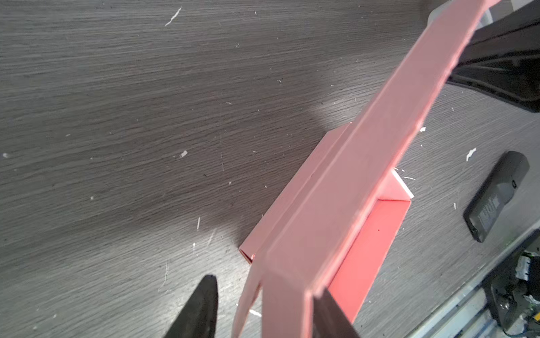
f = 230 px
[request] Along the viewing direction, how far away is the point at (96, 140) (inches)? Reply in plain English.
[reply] I'd say 6.5 inches.
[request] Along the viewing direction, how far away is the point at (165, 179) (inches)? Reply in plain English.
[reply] I'd say 7.3 inches.
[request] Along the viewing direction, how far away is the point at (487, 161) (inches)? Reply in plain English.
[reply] I'd say 15.2 inches.
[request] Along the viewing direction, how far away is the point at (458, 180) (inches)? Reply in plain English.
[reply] I'd say 13.8 inches.
